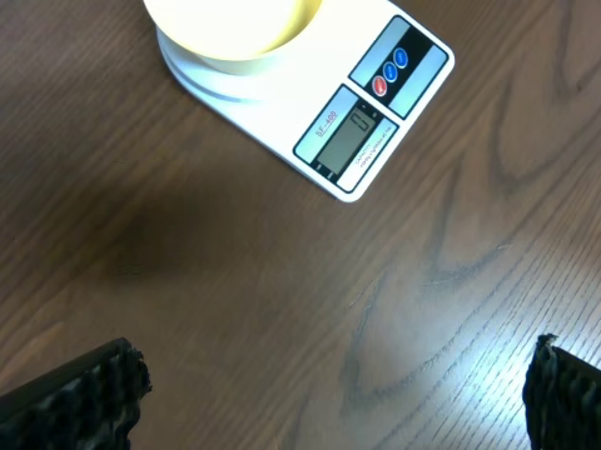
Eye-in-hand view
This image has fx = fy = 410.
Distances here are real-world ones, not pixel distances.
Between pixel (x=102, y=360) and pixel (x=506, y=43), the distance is 14.6 inches.
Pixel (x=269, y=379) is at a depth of 12.1 inches.
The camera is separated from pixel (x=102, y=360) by 3.4 inches.
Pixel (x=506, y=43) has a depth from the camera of 12.9 inches.
